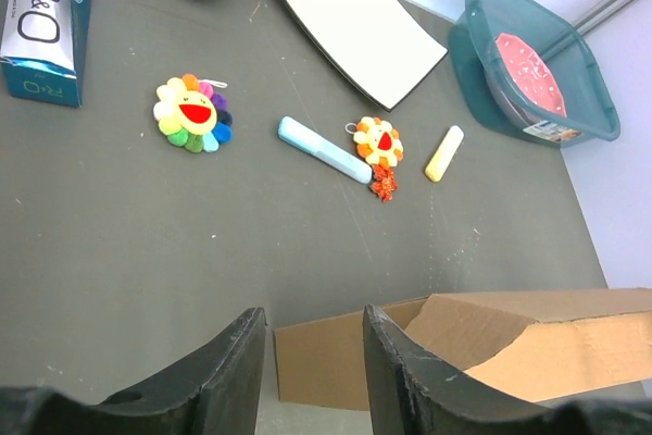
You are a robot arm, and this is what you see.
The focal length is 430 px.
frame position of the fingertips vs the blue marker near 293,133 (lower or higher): Lower
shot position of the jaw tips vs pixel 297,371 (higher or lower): Higher
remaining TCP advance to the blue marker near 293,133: 29.8 cm
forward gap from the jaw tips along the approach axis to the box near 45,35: 22.9 cm
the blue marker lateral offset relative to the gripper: 2.0 cm to the left
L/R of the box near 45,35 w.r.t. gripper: Left
